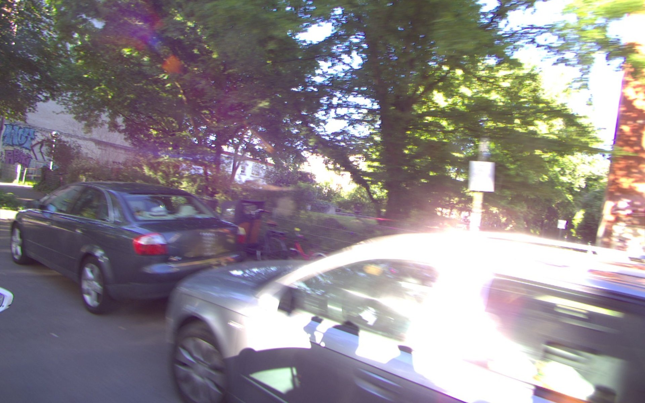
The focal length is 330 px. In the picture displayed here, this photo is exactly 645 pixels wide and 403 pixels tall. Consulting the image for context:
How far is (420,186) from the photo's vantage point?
27.1 ft

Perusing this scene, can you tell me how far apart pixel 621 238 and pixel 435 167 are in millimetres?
6402

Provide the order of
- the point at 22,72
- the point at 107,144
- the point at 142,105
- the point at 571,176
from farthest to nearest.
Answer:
the point at 571,176 → the point at 107,144 → the point at 142,105 → the point at 22,72

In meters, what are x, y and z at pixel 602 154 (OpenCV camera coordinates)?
(4.54, -0.87, 5.39)

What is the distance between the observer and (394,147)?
7.52 meters

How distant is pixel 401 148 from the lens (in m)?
8.44

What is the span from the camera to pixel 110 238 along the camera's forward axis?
11.8 ft

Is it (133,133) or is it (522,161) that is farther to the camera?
(133,133)

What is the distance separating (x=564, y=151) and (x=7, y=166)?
108 feet

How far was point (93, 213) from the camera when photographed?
448 centimetres

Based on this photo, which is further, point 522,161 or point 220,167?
point 220,167

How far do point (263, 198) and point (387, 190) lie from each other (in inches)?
174

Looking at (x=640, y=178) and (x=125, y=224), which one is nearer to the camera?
(x=125, y=224)

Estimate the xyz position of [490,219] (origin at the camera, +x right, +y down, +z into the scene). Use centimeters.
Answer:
(442, 22, 879)

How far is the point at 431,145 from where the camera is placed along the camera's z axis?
776 centimetres

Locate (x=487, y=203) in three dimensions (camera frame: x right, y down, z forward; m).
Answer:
(3.88, -0.16, 7.88)

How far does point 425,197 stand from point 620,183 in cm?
614

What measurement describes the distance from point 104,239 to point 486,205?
7.67m

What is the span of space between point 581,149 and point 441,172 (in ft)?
8.42

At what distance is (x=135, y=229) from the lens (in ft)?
12.0

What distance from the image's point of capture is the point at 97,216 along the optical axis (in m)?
4.11

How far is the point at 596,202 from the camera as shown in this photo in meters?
18.3

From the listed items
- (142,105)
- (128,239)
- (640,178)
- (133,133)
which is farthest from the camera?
(133,133)
